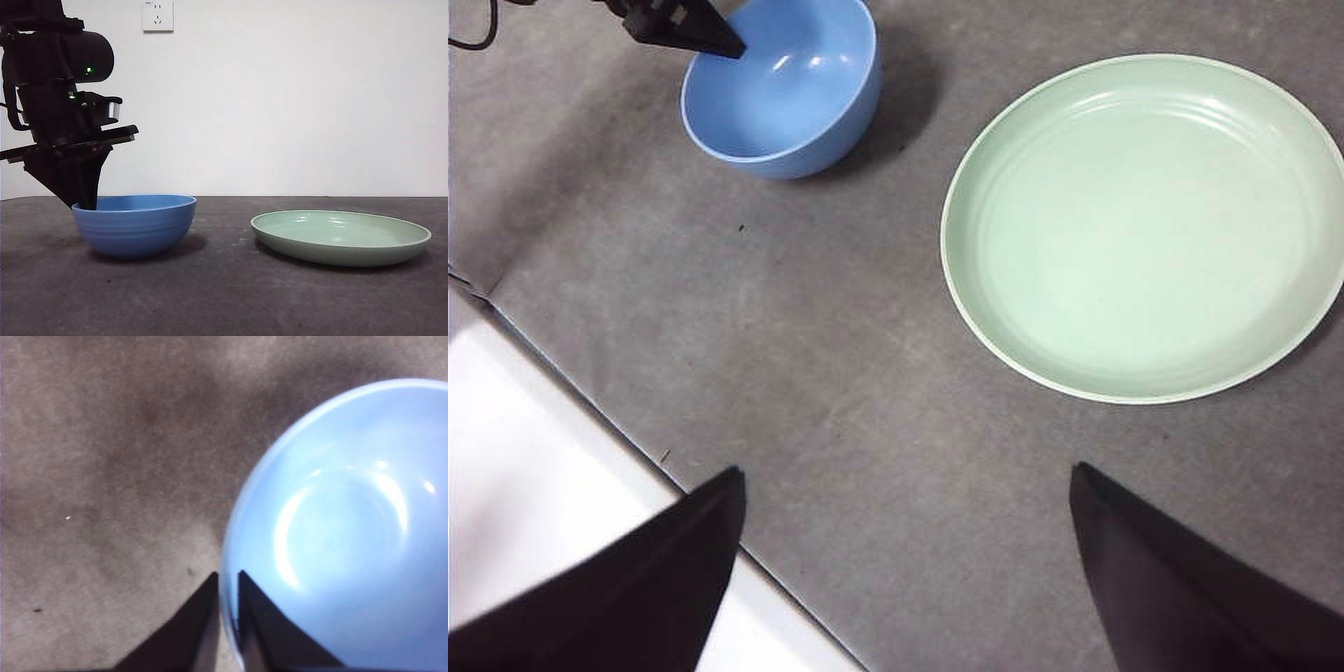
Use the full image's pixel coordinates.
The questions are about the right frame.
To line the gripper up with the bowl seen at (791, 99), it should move 0.083 metres left and 0.065 metres up.
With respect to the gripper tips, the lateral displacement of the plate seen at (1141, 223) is 0.129 metres right.
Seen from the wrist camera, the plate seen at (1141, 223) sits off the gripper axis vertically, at 0.003 metres up.
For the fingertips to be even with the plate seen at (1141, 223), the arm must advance 0.244 metres.
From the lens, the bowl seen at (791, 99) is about 0.457 metres away.
